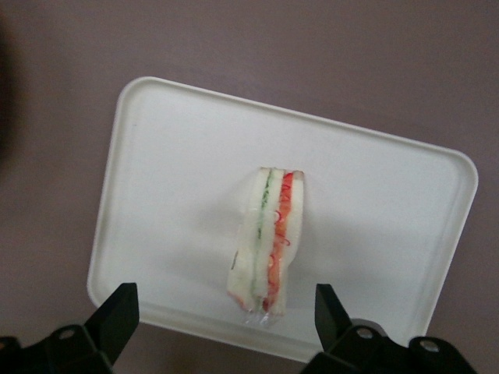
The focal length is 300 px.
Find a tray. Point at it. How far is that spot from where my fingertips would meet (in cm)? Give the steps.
Where the fingertips would meet: pixel (229, 287), depth ≈ 16.3 cm
Tray: pixel (164, 195), depth ≈ 32.8 cm
Forward = object depth - fingertip depth = 32.8 - 16.3 = 16.5 cm
Right of the fingertips ≈ -8.3 cm
Down from the fingertips ≈ -4.7 cm
Total distance = sqrt(forward^2 + right^2 + down^2) = sqrt(16.5^2 + (-8.3)^2 + (-4.7)^2) = 19.1 cm
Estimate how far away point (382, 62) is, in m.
0.30
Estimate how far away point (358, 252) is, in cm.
32.7
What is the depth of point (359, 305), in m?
0.34
